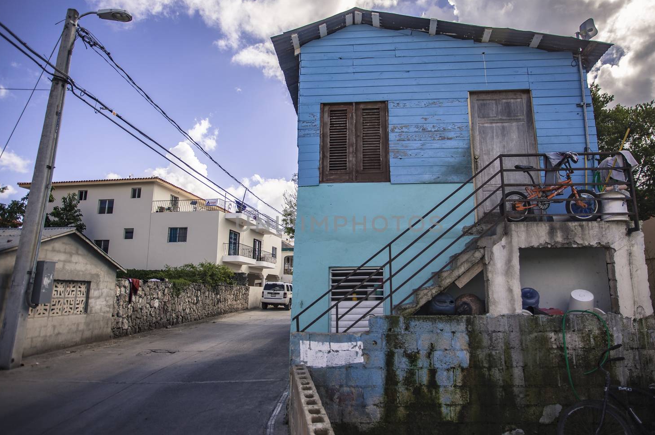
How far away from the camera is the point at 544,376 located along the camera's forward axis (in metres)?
5.39

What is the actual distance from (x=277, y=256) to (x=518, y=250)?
1409 inches

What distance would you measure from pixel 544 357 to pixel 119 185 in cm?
3069

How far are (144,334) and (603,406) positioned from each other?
45.9ft

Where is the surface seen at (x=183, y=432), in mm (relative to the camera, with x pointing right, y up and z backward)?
(-1876, -2819, -5334)

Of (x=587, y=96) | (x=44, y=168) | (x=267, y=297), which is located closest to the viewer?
(x=587, y=96)

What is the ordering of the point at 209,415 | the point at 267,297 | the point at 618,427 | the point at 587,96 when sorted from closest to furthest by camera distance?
the point at 618,427
the point at 209,415
the point at 587,96
the point at 267,297

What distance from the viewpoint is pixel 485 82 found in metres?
7.87

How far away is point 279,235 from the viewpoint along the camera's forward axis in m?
40.2

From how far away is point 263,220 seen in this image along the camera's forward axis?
115ft

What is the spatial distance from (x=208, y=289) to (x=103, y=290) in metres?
9.93

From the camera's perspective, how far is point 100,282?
12.3m

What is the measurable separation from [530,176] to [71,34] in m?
10.4

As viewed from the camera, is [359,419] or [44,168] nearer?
[359,419]

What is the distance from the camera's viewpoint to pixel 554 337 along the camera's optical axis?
215 inches

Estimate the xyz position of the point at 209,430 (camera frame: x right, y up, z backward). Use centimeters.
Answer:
(-156, -284, -542)

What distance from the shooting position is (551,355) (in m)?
5.43

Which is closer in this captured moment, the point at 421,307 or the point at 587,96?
the point at 421,307

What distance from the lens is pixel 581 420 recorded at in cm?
518

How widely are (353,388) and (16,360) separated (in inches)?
292

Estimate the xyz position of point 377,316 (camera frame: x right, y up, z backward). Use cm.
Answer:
(69, -136, -555)

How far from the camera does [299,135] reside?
25.8 ft

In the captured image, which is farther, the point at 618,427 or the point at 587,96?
the point at 587,96
